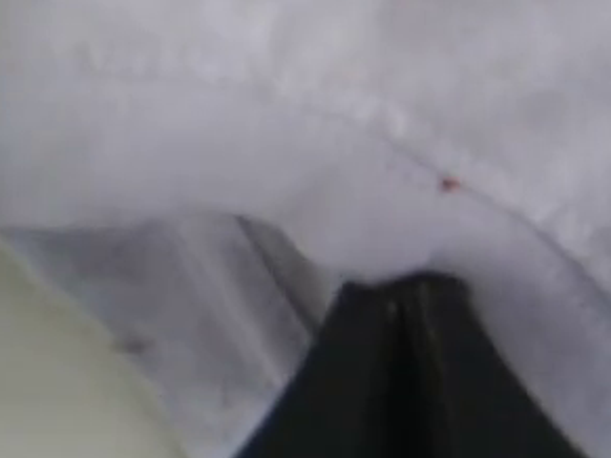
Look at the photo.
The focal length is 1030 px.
Would you say the hem at 330,173 sits under 18 centimeters away from the camera?
yes
how about pixel 355,213, is it farther than 30 centimeters from the camera
no
Pixel 441,45 — depth (cm)?
10.7
How far back from the lens is pixel 74,110 (cm)?
12.4
What distance is there between pixel 576,303 and the hem at 330,173 (cm)?
3.2
